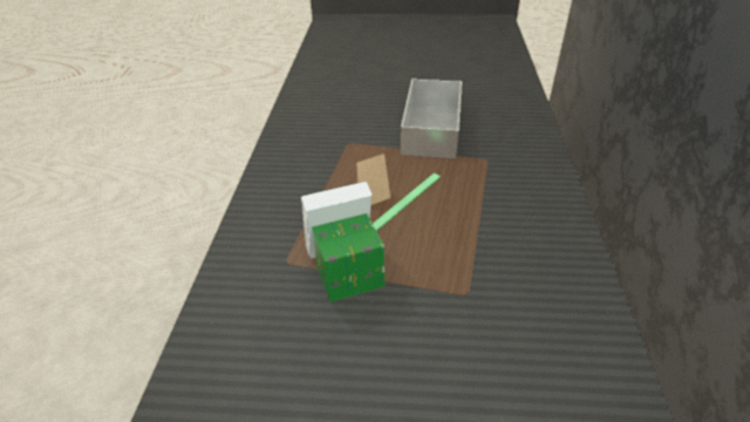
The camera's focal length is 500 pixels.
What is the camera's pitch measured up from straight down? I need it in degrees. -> ~49°.
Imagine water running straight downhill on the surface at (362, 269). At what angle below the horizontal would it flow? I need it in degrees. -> ~90°.
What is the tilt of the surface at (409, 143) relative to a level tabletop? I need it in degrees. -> ~90°.
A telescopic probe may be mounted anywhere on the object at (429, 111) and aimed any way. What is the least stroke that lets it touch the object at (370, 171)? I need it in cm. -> ~13 cm.
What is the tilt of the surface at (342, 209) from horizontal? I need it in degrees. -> ~77°.
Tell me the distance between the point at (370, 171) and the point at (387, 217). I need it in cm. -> ~9 cm.
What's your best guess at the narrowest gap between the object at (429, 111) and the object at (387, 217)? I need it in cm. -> ~6 cm.
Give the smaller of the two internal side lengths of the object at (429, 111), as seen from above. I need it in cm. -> ~11 cm.
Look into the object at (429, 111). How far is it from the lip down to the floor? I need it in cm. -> ~6 cm.
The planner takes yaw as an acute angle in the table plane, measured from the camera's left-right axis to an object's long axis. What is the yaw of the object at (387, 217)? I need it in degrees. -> ~50°.
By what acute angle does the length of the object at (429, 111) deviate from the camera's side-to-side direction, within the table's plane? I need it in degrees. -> ~81°.
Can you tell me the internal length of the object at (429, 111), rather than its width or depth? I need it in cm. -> ~21 cm.
